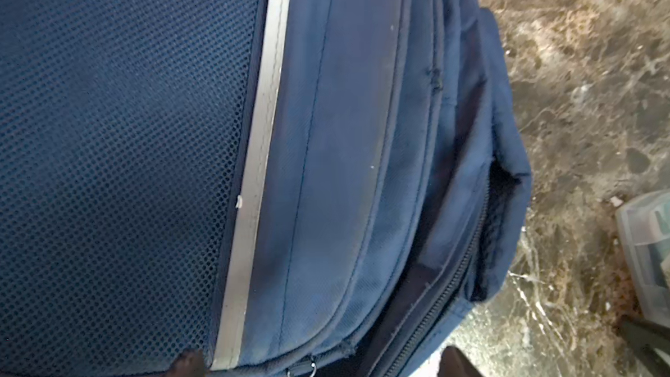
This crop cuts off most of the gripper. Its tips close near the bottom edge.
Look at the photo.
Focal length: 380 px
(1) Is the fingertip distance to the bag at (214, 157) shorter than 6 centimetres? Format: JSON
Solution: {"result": false}
